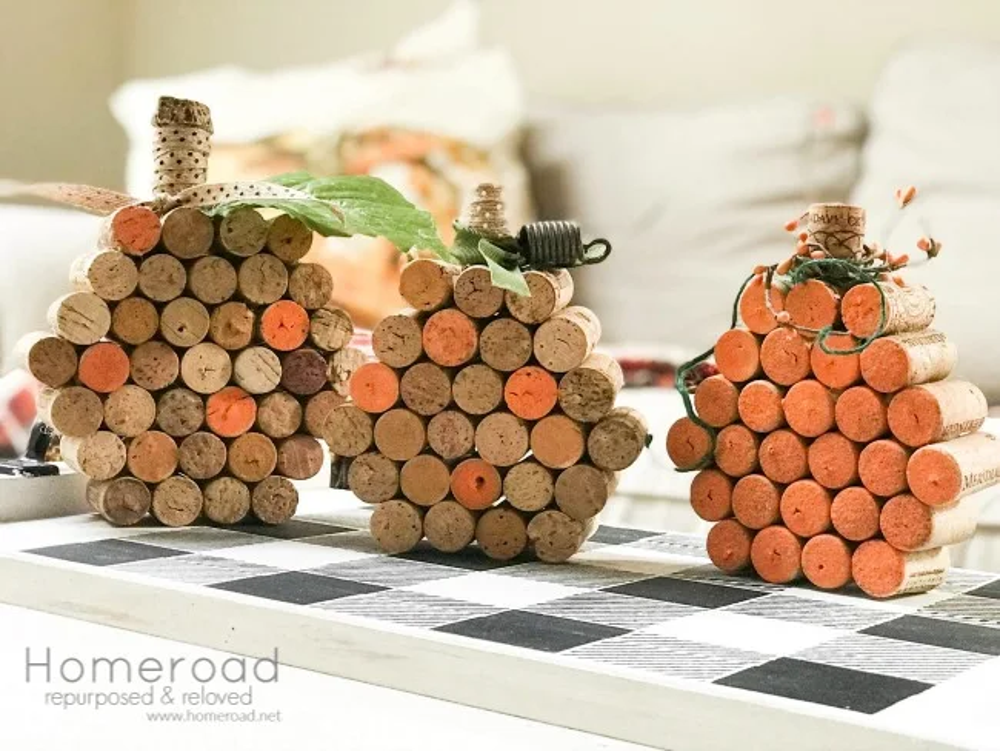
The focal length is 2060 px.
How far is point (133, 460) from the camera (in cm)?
101.1
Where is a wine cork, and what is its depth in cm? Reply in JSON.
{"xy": [897, 570], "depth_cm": 86.5}
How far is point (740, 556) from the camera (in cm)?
91.1
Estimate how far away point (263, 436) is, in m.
1.021
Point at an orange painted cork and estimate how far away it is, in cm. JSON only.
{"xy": [937, 413], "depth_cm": 84.9}
